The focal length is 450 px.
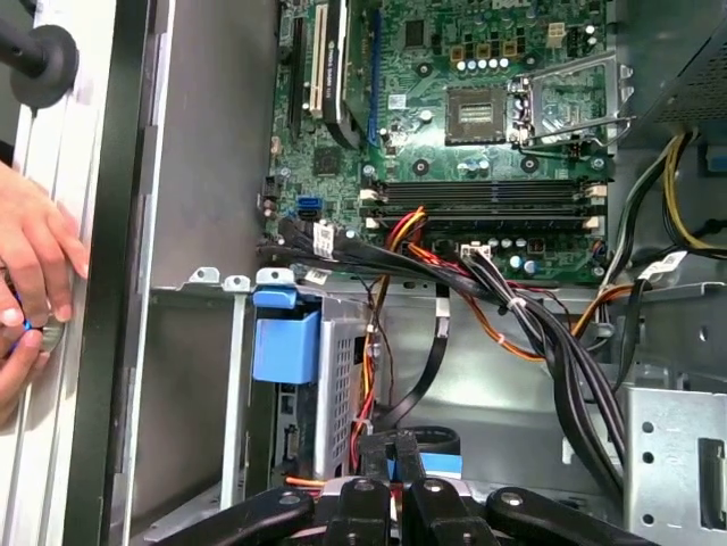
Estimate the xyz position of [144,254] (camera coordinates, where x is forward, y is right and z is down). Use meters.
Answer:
(0.197, -0.095, -0.010)

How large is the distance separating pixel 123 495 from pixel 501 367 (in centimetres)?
23.8

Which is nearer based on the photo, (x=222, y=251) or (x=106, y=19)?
(x=222, y=251)

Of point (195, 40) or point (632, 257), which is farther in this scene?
point (632, 257)

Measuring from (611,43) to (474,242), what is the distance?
0.543 ft

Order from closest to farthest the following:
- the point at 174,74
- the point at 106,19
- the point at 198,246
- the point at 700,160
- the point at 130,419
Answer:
the point at 130,419
the point at 174,74
the point at 198,246
the point at 700,160
the point at 106,19

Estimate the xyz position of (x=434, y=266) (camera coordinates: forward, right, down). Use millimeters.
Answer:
(262, 42, -6)

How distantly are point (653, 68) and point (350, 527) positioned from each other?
0.277 m

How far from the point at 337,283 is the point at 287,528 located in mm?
202

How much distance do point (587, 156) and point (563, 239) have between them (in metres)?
0.058

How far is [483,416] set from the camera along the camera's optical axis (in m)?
0.316

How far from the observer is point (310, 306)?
20.5 cm

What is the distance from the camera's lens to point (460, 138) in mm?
318

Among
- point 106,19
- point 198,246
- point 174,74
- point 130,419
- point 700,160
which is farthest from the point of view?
point 106,19

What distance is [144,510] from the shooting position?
0.222 m

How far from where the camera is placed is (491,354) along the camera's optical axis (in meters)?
0.319

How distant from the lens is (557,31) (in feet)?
0.985

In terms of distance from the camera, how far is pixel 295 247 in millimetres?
281

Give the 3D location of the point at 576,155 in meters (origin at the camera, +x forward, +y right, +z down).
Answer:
(0.294, 0.141, -0.080)

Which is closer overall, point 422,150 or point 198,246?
point 198,246

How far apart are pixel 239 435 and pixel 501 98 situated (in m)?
0.273

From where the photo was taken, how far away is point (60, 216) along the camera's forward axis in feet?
1.333

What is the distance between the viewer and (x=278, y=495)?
4.10 inches
